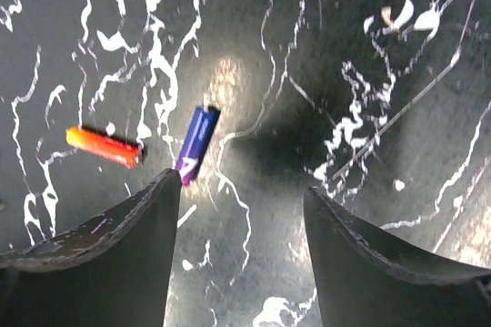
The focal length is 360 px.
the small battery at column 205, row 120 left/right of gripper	left
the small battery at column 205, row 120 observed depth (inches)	7.0
